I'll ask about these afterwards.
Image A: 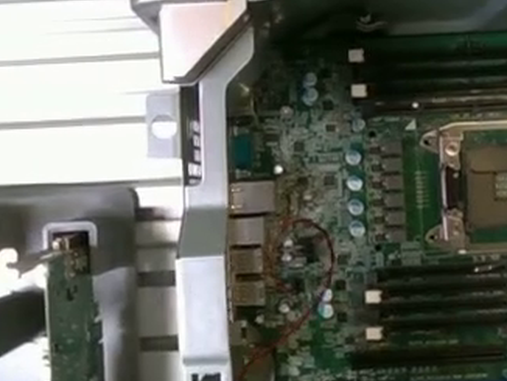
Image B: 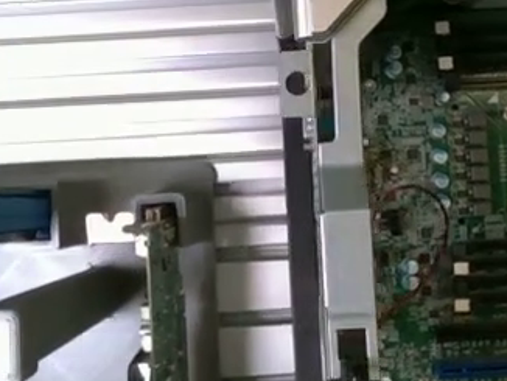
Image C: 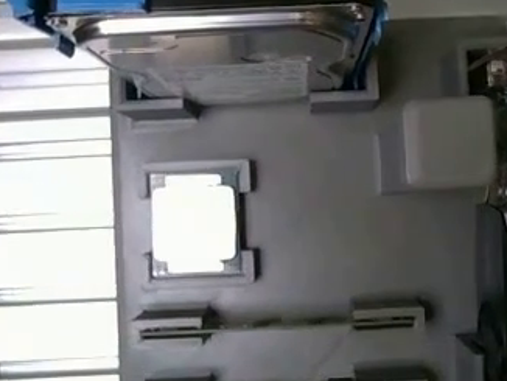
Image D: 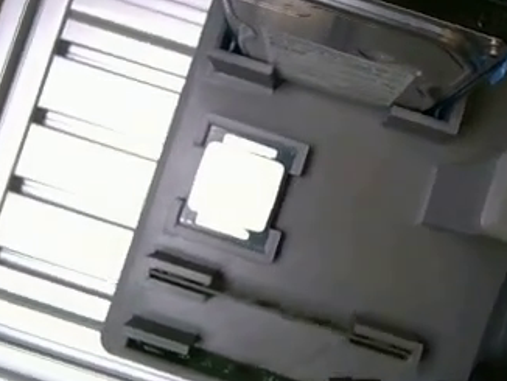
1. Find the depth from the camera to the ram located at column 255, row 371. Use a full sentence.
Measured from the camera, the ram located at column 255, row 371 is 325 millimetres away.
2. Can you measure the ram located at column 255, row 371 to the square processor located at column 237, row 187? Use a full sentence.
The square processor located at column 237, row 187 lies at a distance from the ram located at column 255, row 371 of about 97 millimetres.
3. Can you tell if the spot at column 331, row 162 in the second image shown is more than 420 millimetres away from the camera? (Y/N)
N.
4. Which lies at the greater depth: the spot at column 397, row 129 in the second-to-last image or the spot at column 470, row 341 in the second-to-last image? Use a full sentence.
Comparing the spot at column 397, row 129 in the second-to-last image with the spot at column 470, row 341 in the second-to-last image, the object at greater depth is the spot at column 470, row 341 in the second-to-last image.
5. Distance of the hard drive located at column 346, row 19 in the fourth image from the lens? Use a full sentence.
The hard drive located at column 346, row 19 in the fourth image appears at a camera distance of 189 millimetres.
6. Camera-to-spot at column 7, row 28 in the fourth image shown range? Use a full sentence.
The z-distance from the camera to the spot at column 7, row 28 in the fourth image shown is 348 millimetres.
